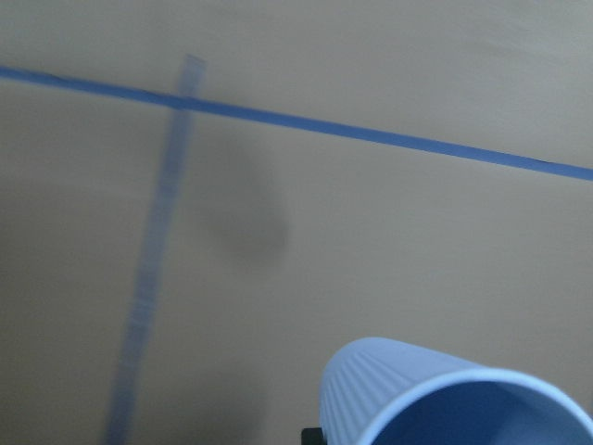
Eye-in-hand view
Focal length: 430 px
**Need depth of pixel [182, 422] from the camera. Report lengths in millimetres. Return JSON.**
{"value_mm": 351}

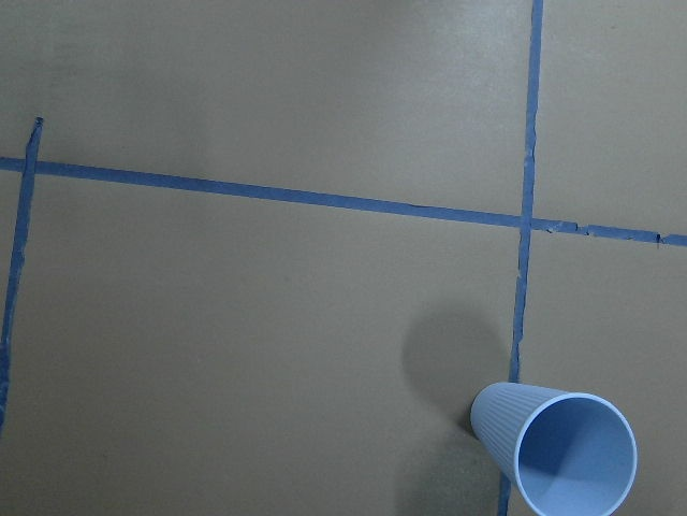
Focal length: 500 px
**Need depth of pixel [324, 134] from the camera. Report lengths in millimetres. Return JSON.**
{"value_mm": 410}

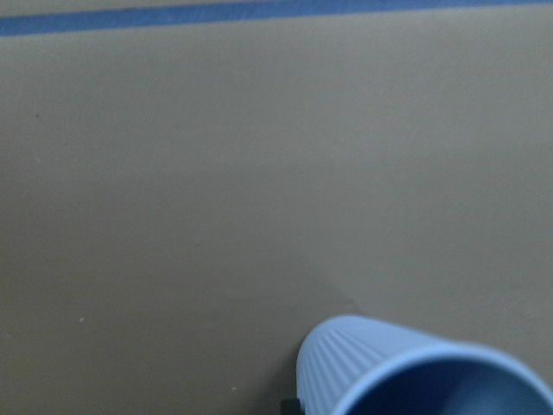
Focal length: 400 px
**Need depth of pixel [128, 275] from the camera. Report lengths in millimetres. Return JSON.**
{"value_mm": 214}

